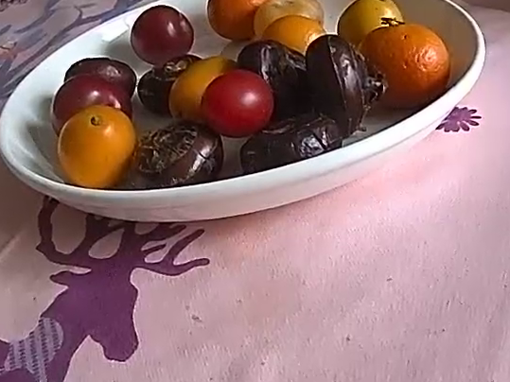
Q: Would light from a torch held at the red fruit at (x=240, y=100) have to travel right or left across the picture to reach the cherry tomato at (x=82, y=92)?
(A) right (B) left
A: (B)
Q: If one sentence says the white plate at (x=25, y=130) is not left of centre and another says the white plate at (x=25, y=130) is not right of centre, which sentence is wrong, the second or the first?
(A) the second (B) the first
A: (B)
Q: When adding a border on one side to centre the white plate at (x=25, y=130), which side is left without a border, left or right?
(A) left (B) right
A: (B)
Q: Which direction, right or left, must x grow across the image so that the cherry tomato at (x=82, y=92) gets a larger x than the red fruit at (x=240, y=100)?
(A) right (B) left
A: (B)
